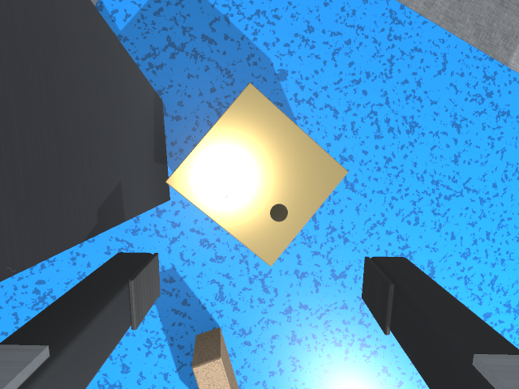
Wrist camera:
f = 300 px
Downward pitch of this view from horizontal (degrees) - 81 deg
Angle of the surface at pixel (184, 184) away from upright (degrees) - 90 deg
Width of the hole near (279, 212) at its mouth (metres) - 0.01 m
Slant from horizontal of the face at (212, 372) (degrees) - 0 deg
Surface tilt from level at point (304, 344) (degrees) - 0 deg
